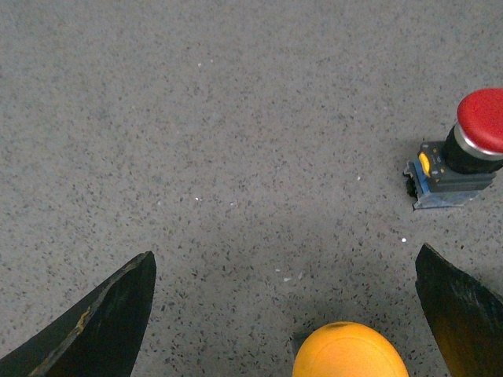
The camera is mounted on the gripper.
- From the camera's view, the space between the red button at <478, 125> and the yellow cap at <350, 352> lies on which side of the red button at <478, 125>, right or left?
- left
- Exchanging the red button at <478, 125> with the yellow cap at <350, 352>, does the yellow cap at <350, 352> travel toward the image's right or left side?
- right
